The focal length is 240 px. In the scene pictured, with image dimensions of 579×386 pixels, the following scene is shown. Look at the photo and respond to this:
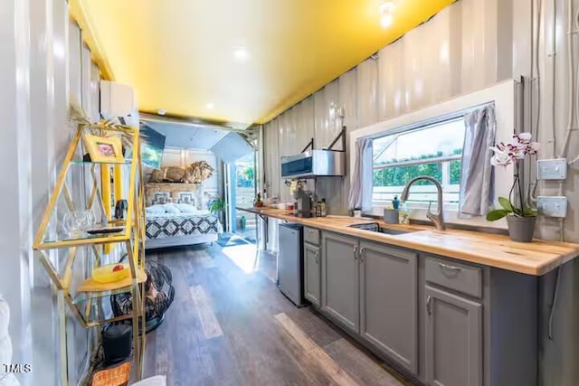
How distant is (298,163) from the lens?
3182 mm

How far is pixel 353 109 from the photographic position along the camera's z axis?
2852 millimetres

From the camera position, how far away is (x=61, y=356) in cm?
124

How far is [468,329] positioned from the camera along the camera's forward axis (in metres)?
1.21

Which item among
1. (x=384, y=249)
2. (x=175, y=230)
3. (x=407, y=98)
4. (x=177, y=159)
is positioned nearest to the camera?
(x=384, y=249)

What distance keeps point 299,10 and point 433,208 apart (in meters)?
1.92

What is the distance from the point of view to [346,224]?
90.3 inches

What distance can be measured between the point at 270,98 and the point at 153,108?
2067mm

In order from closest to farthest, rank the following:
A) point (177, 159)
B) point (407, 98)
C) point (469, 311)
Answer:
point (469, 311)
point (407, 98)
point (177, 159)

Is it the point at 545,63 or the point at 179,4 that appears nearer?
the point at 545,63

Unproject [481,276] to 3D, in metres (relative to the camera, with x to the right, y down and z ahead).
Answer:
(0.92, 0.40, 1.17)

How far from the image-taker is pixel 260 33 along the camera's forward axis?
7.13 feet

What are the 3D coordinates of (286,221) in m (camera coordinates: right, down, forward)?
(-0.04, 0.37, 3.11)

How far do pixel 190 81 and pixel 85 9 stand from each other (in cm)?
134

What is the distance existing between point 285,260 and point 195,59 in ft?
8.03

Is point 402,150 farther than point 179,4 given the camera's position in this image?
Yes

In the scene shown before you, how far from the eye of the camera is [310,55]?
2.56 meters

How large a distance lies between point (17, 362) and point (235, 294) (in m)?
2.13

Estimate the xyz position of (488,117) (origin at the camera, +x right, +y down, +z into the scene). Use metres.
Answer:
(1.34, -0.51, 1.64)

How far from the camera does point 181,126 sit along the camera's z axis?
4973 millimetres

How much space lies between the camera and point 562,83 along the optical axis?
1347 millimetres

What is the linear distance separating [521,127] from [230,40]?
2362 mm
